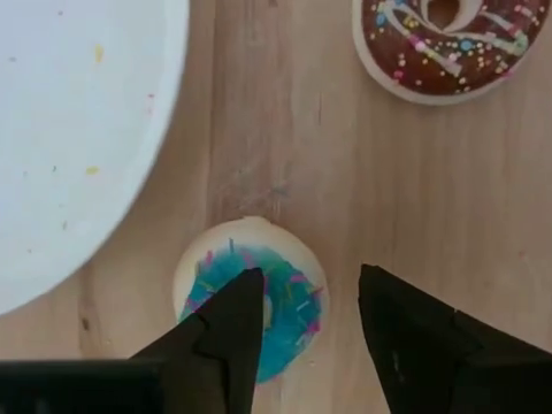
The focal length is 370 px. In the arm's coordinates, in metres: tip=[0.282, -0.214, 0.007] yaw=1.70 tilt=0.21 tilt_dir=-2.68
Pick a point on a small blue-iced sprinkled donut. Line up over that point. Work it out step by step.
Small blue-iced sprinkled donut: at (293, 303)
Going straight down, the gripper lands at: (307, 272)
Offset right in the picture ≈ -0.004 m
Offset up in the picture ≈ -0.009 m
Picture right, in the arm's axes = (cos(yaw), sin(yaw)) = (cos(1.70), sin(1.70)) = (-0.129, 0.992)
Picture up, in the arm's axes = (-sin(yaw), cos(yaw)) = (-0.992, -0.129)
Move = offset right · picture right + offset up · picture up = -0.004 · (-0.129, 0.992) + (-0.009) · (-0.992, -0.129) = (0.009, -0.003) m
New position = tip + move = (0.282, -0.214) + (0.009, -0.003) = (0.291, -0.217) m
Length of the move = √(0.009² + (-0.003)²) = 0.009 m
Lined up already (within 0.02 m)? 0.009 < 0.02, so yes
